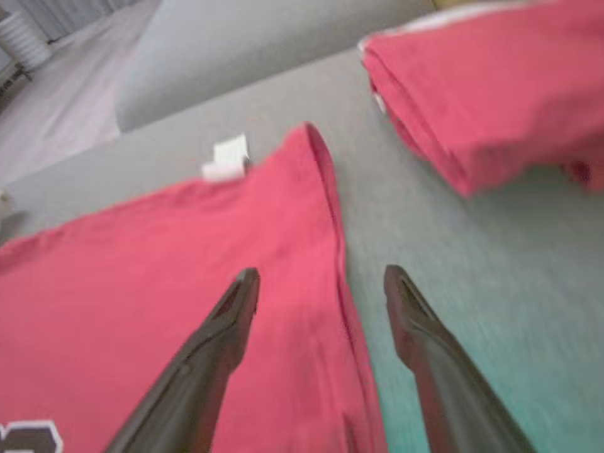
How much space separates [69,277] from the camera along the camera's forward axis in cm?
19.4

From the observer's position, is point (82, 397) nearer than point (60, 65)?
Yes

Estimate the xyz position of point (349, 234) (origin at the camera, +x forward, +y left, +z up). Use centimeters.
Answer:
(15.2, -2.3, -0.4)

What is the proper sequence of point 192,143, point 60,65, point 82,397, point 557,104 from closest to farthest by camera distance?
point 557,104, point 82,397, point 192,143, point 60,65

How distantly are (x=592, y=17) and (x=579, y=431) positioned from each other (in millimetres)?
185

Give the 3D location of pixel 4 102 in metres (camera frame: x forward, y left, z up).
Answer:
(2.364, 2.203, 0.916)

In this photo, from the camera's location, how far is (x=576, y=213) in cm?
12.5

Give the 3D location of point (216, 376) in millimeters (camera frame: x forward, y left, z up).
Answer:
(71, 20, -35)

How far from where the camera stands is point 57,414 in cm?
14.1

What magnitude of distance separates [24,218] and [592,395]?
391 mm

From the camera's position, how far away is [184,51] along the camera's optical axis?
51.6cm

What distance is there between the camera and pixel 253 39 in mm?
478

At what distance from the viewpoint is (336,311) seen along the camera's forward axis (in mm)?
121

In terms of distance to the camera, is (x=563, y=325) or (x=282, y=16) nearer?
(x=563, y=325)

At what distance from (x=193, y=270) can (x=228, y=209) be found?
0.137ft

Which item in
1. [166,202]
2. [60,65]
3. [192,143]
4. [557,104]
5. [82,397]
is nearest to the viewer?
[557,104]

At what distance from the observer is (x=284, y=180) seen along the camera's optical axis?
0.578ft

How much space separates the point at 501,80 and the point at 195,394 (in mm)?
151

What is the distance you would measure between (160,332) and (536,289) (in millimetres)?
166

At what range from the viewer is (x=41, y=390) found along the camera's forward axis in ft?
0.497

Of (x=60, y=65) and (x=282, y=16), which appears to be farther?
(x=60, y=65)

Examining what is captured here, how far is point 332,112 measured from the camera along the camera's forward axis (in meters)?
0.223

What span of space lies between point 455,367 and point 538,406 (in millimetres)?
62
